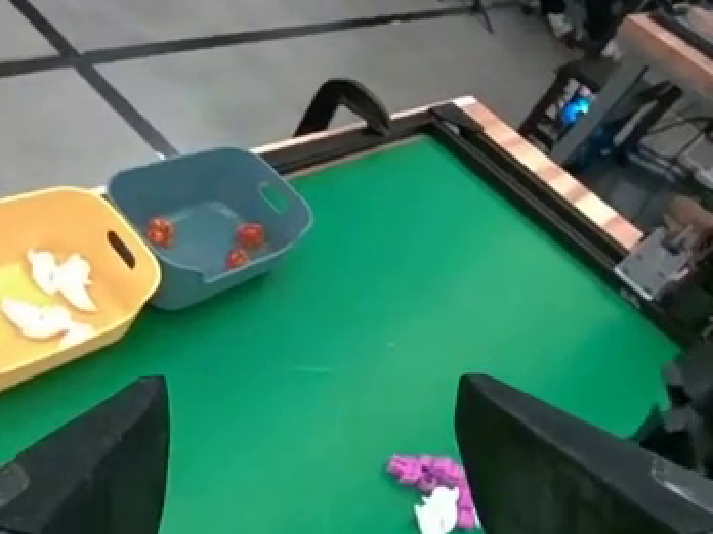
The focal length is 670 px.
Query: Can you tell me which is farther away, the point at 636,46 or the point at 173,19? Format: JSON
Result: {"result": "point at 173,19"}
Query: Find which of the point at 343,5 and the point at 576,410 lies farther from the camera. Format: JSON
Result: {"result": "point at 343,5"}
Query: From the camera, how far is the point at 421,397? [centimeters] Format: JSON
Result: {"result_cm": 53}
Query: Which is farther away in this picture, the point at 640,70 or the point at 623,485? Format: JSON
Result: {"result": "point at 640,70"}
Query: What is the distance between the point at 636,46 and the point at 576,410, measured point to point? [centimeters] Format: JSON
Result: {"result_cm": 102}
Query: I need the actual distance from the point at 343,5 to the point at 640,70, not the on-screen one. [centimeters] Format: JSON
Result: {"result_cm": 189}
